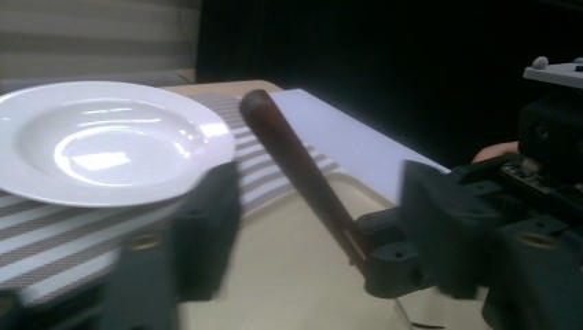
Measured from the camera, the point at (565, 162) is 0.146 metres away.
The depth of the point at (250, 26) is 1.181 metres.
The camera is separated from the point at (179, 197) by 0.276 metres.
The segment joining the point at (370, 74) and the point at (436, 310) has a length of 0.679 metres.
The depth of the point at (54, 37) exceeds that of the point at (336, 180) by 0.807 metres.
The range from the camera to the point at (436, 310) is 0.248 metres.
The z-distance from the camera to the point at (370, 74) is 0.811 metres.
